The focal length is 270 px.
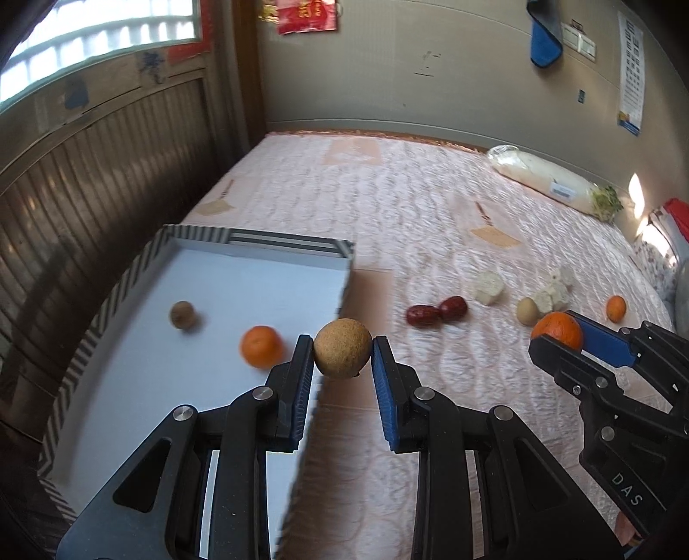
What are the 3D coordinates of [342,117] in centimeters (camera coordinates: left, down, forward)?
(-0.6, -48.1, 67.2)

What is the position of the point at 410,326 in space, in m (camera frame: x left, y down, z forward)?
(-0.058, 0.038, 0.214)

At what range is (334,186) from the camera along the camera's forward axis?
1.197 ft

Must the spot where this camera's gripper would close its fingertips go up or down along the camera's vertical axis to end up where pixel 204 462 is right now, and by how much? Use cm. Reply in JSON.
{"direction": "down", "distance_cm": 1.9}

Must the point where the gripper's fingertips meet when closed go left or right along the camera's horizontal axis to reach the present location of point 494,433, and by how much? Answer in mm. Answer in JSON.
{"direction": "right", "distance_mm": 44}

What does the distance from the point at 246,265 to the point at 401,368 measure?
209mm

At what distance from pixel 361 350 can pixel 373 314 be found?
0.11 m

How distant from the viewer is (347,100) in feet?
2.07

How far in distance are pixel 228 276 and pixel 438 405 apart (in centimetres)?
23.2

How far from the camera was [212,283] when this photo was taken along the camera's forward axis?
24.3cm

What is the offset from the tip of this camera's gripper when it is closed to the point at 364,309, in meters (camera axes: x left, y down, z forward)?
(-0.020, -0.011, 0.095)

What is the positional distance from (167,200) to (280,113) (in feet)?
1.52

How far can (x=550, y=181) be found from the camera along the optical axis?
1.163 feet

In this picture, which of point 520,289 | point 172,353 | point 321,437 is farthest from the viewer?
point 520,289

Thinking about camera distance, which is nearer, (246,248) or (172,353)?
(172,353)

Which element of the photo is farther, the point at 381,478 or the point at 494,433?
the point at 381,478

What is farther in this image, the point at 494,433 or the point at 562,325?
the point at 562,325

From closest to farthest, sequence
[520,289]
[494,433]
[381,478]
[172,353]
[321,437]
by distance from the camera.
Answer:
[494,433], [381,478], [321,437], [172,353], [520,289]

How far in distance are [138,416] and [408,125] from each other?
0.85 m

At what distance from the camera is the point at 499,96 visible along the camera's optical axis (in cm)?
53.2

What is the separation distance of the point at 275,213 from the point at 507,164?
425 millimetres

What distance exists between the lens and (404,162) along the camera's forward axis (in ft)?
1.41

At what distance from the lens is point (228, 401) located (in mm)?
168

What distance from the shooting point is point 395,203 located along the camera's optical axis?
33.7 centimetres

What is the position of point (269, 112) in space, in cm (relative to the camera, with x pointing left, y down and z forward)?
(21.9, -51.6, 67.2)

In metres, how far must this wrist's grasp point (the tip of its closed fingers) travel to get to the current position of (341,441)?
0.07

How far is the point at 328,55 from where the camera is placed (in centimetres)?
53.1
